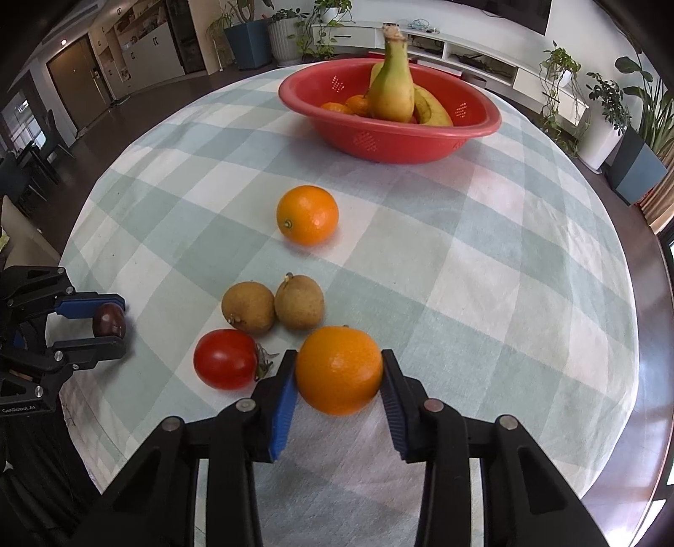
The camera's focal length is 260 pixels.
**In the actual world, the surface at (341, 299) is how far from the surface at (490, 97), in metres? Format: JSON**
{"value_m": 0.424}

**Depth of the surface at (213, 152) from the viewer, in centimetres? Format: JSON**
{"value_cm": 21.8}

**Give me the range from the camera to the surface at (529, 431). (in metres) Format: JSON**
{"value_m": 0.098}

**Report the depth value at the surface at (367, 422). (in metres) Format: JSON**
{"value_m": 0.110}

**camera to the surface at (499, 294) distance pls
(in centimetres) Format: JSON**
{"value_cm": 13.4}

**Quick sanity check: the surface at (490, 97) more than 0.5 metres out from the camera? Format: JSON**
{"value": false}

